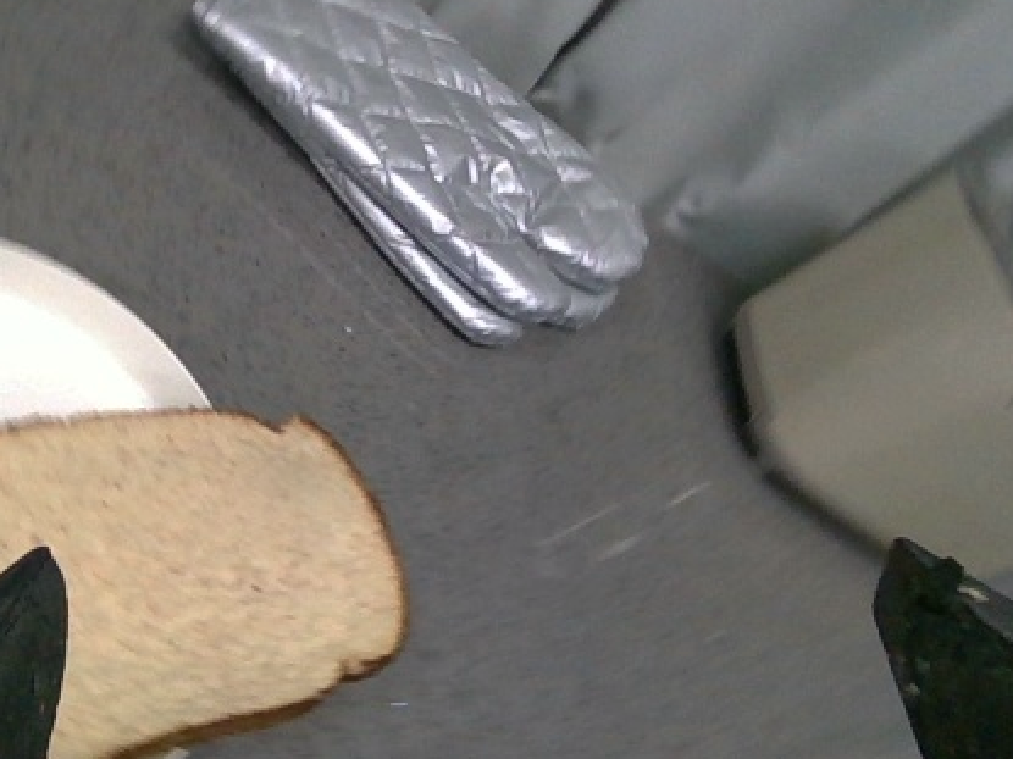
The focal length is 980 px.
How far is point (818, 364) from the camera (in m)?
0.571
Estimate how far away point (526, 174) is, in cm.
52.1
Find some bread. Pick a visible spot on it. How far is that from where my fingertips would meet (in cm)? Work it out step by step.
Where the fingertips would meet: pixel (468, 574), depth ≈ 10.2 cm
Bread: pixel (220, 547), depth ≈ 30.4 cm
Forward = object depth - fingertip depth = 30.4 - 10.2 = 20.2 cm
Right of the fingertips ≈ -5.7 cm
Down from the fingertips ≈ 2.9 cm
Straight-line distance = √(forward² + right² + down²) = √(20.2² + (-5.7)² + 2.9²) = 21.2 cm
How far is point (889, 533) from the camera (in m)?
0.607
